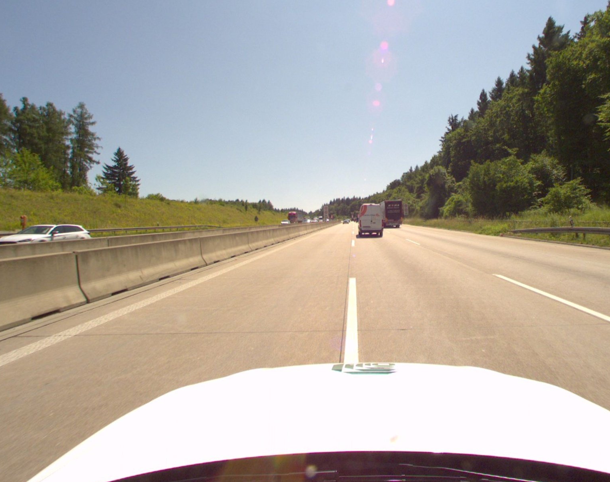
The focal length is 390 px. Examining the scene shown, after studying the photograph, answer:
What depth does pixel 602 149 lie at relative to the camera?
146 feet

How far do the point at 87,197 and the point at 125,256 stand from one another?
5131 cm

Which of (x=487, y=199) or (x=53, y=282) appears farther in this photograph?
(x=487, y=199)

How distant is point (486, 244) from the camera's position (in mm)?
19388

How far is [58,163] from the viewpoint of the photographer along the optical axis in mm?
85408

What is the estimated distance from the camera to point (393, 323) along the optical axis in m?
5.48

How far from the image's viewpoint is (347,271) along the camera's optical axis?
36.5 ft

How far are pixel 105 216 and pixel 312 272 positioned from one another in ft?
159

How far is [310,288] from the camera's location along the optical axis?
28.5 ft

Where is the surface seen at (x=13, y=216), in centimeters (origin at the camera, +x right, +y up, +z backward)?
(-2615, 238, -3960)

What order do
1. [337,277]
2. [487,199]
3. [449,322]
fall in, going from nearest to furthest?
[449,322]
[337,277]
[487,199]

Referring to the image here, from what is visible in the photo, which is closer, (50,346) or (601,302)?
(50,346)

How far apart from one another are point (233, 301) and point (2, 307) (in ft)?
11.0

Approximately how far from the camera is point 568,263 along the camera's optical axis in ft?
35.5

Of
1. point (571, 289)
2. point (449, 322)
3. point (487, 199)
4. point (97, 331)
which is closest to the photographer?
point (449, 322)

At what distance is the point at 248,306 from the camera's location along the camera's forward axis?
23.7 ft

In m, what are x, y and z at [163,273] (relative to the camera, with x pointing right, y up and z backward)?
(-3.73, -0.83, -11.34)

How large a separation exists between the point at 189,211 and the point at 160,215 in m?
14.1

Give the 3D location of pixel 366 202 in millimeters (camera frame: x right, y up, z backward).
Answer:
(5471, 3291, -33021)

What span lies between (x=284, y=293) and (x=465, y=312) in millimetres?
3736

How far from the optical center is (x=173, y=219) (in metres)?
68.6

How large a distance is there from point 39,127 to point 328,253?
74.1 metres

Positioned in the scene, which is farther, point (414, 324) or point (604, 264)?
point (604, 264)
